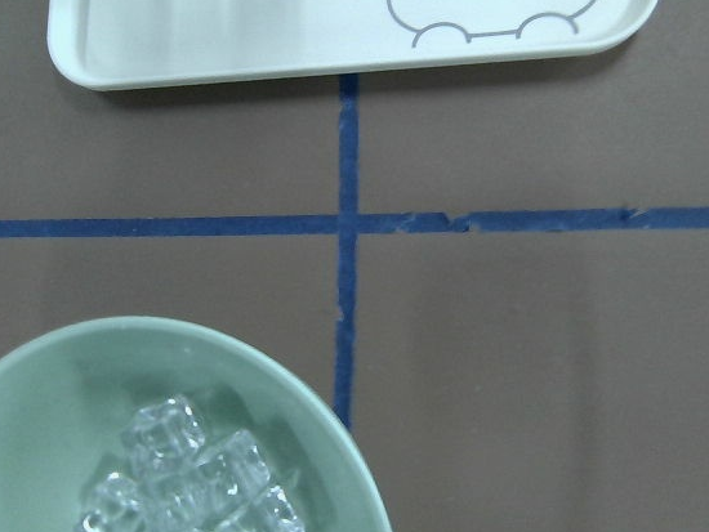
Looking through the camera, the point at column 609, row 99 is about 11 inches away.
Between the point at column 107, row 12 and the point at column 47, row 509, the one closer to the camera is the point at column 47, row 509.
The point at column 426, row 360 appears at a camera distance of 11 inches.
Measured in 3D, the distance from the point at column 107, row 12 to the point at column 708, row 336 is 14 inches.
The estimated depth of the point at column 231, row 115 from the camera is 12 inches.
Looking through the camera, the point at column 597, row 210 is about 11 inches away.
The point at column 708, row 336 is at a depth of 10 inches.
